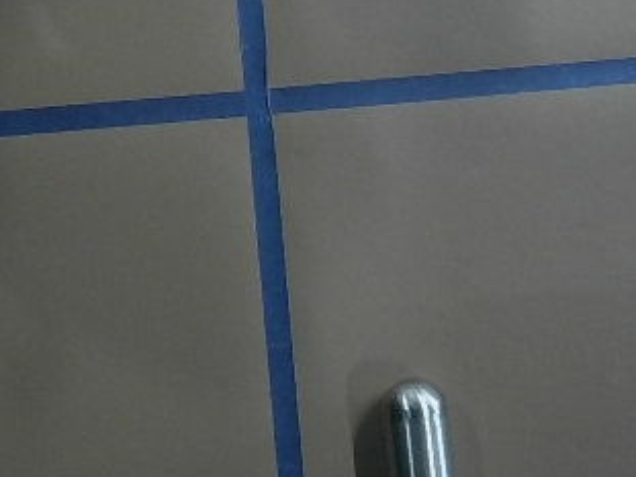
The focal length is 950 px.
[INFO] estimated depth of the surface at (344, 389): 0.364 m.
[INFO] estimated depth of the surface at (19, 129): 0.367 m.
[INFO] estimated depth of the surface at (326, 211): 0.361 m.
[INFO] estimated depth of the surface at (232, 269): 0.365 m.
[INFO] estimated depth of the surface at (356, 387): 0.364 m.
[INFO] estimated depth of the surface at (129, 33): 0.362 m.
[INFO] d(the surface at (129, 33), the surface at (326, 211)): 0.100 m.
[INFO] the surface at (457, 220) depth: 0.359 m.
